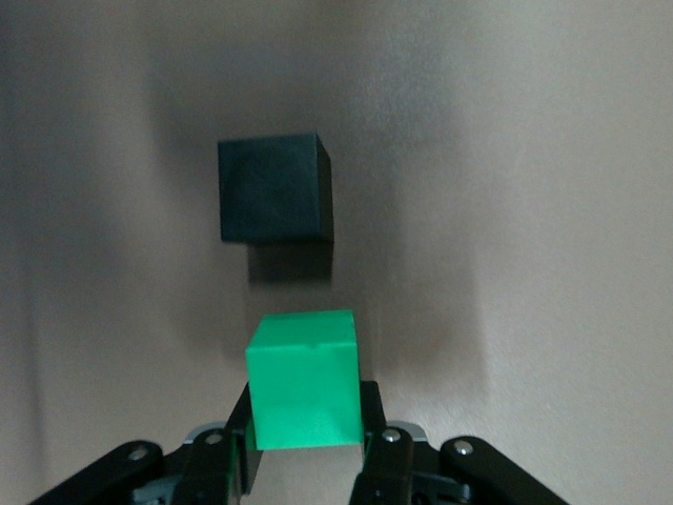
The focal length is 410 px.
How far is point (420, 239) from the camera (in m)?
0.162
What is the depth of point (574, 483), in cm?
15.4
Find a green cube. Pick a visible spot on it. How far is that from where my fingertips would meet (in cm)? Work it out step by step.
Where the fingertips would meet: pixel (312, 402), depth ≈ 16.4 cm
Green cube: pixel (300, 355), depth ≈ 12.3 cm
Forward = object depth - fingertip depth = 12.3 - 16.4 = -4.1 cm
Right of the fingertips ≈ -0.1 cm
Down from the fingertips ≈ -2.9 cm
Total distance = √(forward² + right² + down²) = √((-4.1)² + (-0.1)² + (-2.9)²) = 5.0 cm
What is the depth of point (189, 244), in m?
0.172
